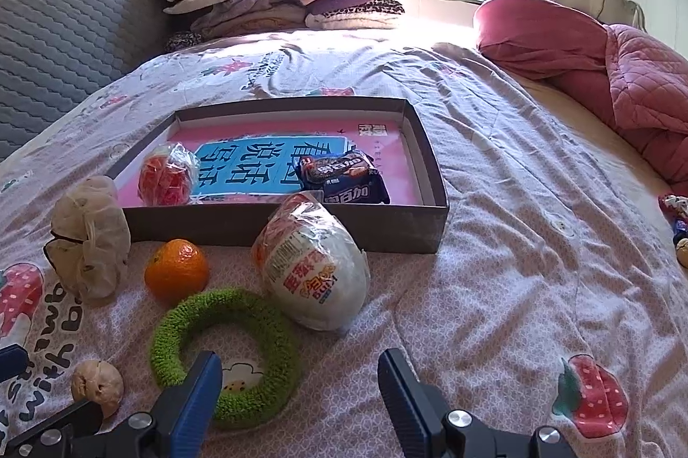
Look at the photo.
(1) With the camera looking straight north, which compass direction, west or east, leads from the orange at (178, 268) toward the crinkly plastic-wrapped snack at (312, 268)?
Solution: East.
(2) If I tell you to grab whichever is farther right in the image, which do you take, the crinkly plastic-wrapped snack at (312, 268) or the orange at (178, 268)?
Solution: The crinkly plastic-wrapped snack.
